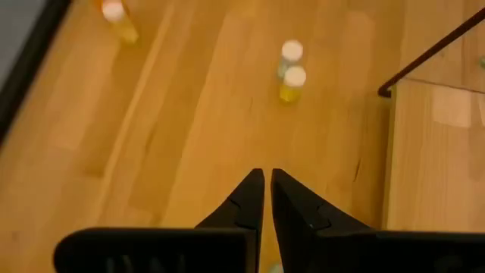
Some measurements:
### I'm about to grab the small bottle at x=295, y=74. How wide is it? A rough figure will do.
approximately 2 cm

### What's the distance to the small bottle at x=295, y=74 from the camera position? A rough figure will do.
approximately 30 cm

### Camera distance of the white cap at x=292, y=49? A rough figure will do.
approximately 31 cm

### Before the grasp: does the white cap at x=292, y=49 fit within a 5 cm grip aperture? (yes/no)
yes

